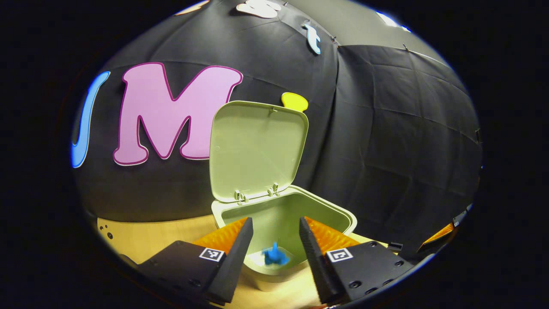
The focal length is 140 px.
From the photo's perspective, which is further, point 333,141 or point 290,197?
point 333,141

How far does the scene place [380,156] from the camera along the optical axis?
0.61 m

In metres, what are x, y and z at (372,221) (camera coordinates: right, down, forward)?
(0.615, 0.445, 0.621)

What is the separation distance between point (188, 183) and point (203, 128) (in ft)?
0.63

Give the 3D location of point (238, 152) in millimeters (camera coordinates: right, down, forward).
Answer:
(-58, -12, 215)

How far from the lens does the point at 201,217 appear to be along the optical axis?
18.63 inches

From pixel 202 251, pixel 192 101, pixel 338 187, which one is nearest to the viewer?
pixel 202 251

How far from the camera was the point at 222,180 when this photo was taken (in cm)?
21.7

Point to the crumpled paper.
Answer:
(274,255)

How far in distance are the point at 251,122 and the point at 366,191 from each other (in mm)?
797

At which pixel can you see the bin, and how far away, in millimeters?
(348,219), 190 millimeters

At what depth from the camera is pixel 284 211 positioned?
0.32 meters

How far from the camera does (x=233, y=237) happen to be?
0.307 ft

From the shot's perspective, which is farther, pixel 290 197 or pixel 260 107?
pixel 290 197

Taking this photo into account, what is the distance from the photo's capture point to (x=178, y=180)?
32.6cm

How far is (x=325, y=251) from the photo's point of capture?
0.07 meters

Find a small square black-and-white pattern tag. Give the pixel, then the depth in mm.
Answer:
[211, 254], 60 mm

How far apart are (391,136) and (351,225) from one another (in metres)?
0.70

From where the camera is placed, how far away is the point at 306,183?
78.1 cm

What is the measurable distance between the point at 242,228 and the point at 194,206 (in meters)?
0.40
